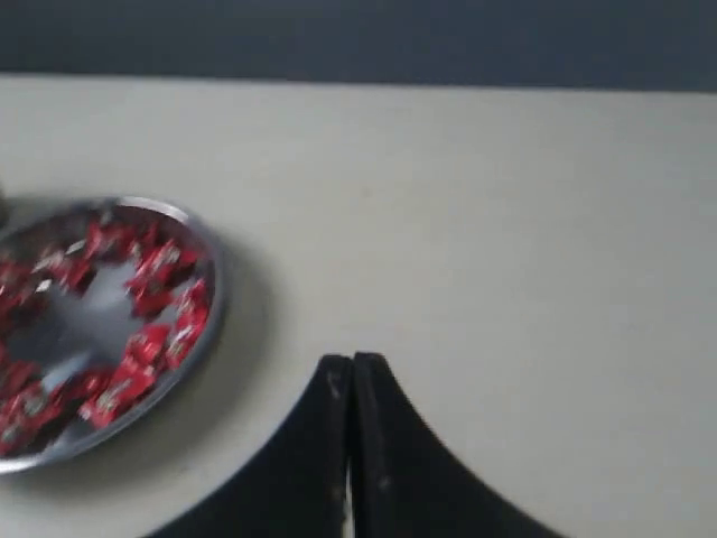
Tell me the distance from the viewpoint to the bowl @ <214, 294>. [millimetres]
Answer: 421 mm
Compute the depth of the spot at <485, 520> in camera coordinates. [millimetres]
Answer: 62 mm
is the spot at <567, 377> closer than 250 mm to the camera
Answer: no
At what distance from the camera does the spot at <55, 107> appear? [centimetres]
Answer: 65.4 cm
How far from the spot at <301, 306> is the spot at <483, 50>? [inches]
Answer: 15.7 in
